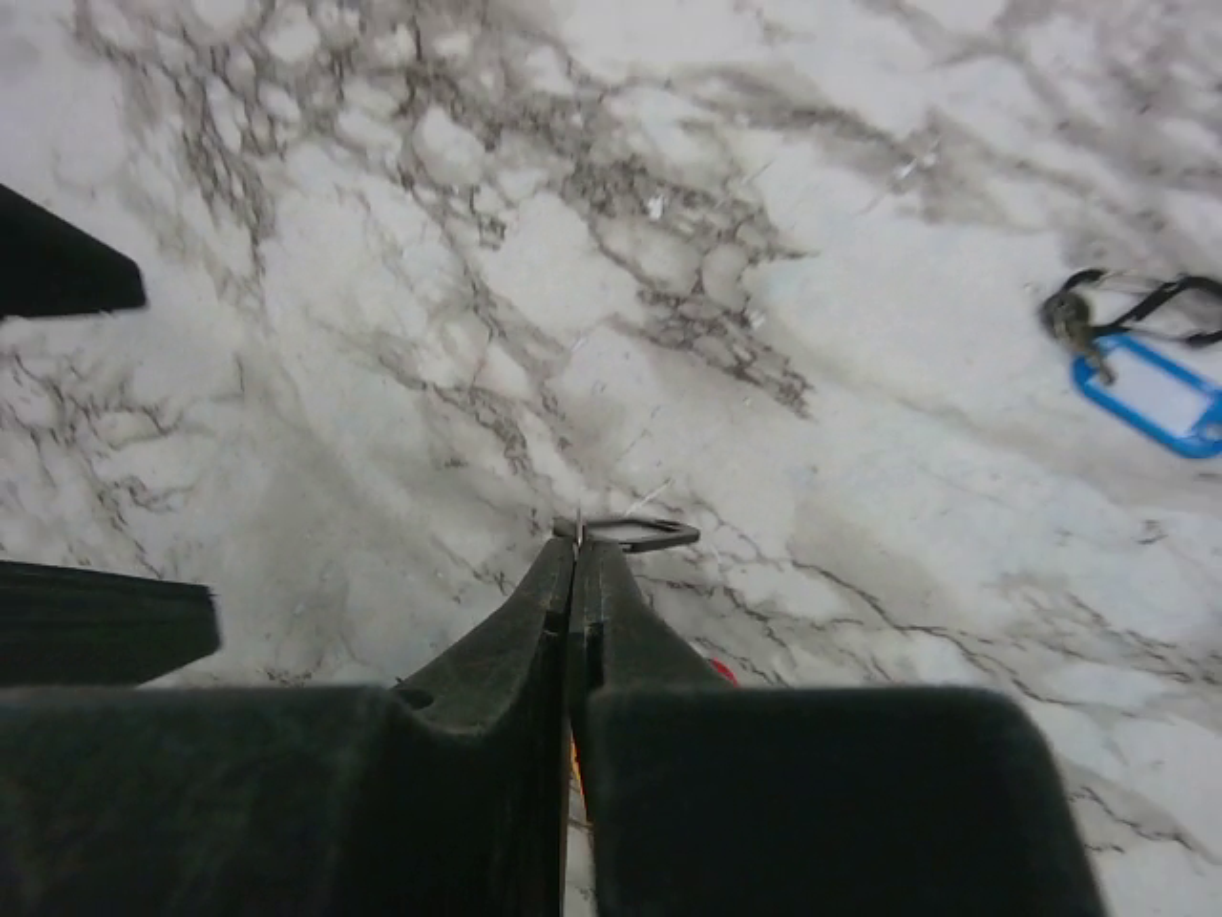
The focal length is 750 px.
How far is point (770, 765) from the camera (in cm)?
3.2
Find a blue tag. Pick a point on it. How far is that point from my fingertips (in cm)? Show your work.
Where the fingertips would meet: pixel (580, 554), depth ≈ 14.9 cm
Blue tag: pixel (1169, 402), depth ≈ 22.2 cm
Forward = object depth − fingertip depth = 22.2 − 14.9 = 7.3 cm
Right of the fingertips ≈ 17.3 cm
Down from the fingertips ≈ -3.6 cm
Total distance = √(forward² + right² + down²) = √(7.3² + 17.3² + (-3.6)²) = 19.1 cm
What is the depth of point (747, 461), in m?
0.23
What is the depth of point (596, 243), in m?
0.26
